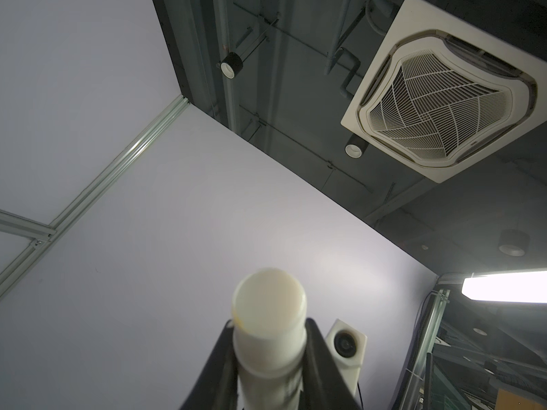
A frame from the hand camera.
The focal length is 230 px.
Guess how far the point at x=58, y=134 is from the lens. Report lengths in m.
Approx. 0.534m
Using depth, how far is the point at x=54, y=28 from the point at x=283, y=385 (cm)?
Approx. 65.1cm
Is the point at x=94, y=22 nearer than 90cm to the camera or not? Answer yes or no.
Yes
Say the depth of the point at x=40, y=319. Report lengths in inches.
Approx. 23.0in
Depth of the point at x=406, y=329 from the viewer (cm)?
Approx. 66.9cm
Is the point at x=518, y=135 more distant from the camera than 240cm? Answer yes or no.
No
